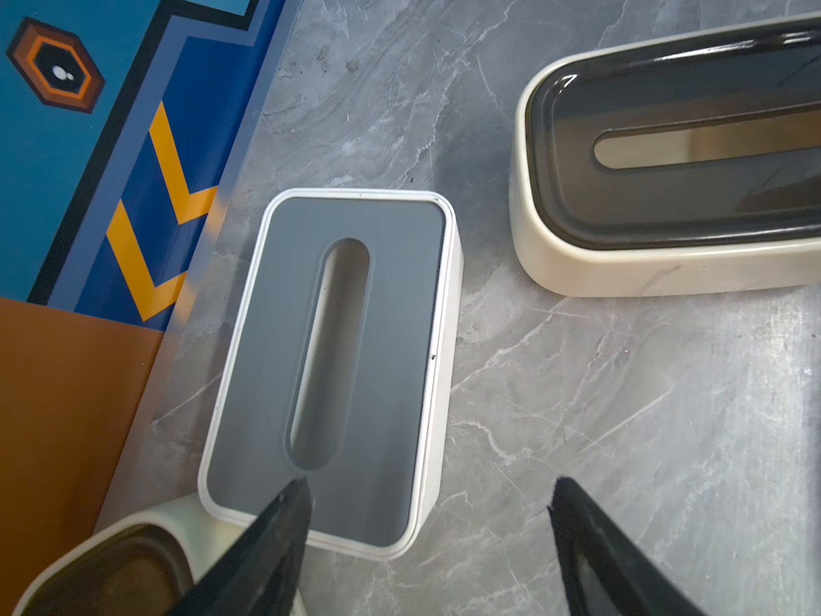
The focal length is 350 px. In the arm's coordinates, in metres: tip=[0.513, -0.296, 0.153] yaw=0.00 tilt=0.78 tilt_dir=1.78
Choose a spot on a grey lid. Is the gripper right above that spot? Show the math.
Grey lid: pixel (363, 377)
Going straight down, the gripper lands at: (477, 447)
Gap right in the image ≈ -0.054 m
Gap up in the image ≈ 0.038 m
Image right, in the arm's axes = (cos(yaw), sin(yaw)) = (cos(0.00), sin(0.00)) = (1.000, 0.000)
Image up, in the arm's axes = (-sin(yaw), cos(yaw)) = (0.000, 1.000)
Move = gap right · image right + gap up · image up = -0.054 · (1.000, 0.000) + 0.038 · (0.000, 1.000) = (-0.054, 0.038) m
New position = tip + move = (0.513, -0.296) + (-0.054, 0.038) = (0.459, -0.258) m
Distance to move = √((-0.054)² + 0.038²) = 0.066 m
Lined up (within 0.02 m)? 0.066 ≥ 0.02, so no
